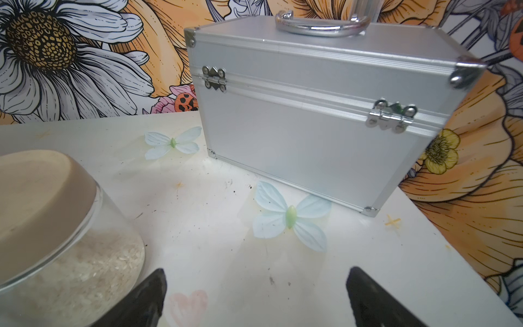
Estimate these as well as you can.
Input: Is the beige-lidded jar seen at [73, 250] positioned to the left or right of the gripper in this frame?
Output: Left.
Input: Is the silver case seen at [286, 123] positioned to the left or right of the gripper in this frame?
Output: Right.
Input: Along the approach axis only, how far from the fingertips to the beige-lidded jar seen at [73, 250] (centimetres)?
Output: 1.5 centimetres.
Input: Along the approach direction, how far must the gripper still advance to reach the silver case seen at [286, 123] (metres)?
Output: 0.134 metres.
